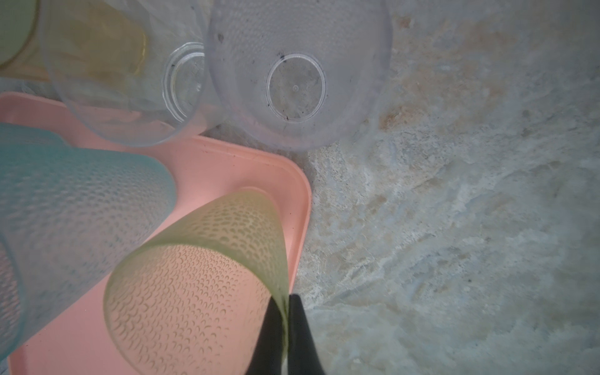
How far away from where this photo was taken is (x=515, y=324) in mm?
194

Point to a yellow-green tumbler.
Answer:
(194, 285)

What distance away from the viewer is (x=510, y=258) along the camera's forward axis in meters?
0.181

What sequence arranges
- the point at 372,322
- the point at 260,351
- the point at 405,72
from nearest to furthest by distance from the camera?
1. the point at 260,351
2. the point at 405,72
3. the point at 372,322

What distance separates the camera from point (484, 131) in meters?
0.161

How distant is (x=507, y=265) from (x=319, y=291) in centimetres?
16.4

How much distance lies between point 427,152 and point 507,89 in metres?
0.065

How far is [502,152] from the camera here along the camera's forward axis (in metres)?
0.163

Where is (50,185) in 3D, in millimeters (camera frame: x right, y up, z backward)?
(-92, 1, -83)

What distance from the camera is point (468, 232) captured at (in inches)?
7.01

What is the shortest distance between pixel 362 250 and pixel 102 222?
0.597 feet

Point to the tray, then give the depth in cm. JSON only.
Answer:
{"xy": [233, 162], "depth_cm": 17.3}

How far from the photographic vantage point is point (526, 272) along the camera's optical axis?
18.3 centimetres

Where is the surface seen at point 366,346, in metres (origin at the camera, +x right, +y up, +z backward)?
(0.081, -0.148, -0.209)

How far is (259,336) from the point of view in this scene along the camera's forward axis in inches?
2.79

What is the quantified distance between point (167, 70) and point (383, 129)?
0.570ft

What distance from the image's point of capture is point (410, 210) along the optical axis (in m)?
0.177

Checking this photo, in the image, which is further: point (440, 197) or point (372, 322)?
point (372, 322)
